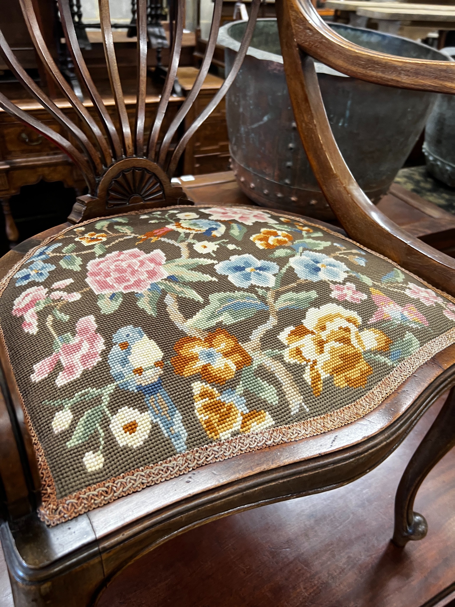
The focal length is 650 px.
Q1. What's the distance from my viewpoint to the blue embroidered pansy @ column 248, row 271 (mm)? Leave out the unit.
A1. 831

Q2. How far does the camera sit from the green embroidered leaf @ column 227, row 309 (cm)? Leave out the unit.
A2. 76.7

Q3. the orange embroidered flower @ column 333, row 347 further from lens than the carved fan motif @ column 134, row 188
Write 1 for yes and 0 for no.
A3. 0

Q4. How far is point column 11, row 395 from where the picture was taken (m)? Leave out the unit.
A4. 0.564

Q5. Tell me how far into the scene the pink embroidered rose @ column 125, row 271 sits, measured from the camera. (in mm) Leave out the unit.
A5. 804

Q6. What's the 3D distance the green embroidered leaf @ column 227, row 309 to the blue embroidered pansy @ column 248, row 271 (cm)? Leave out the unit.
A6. 8.5

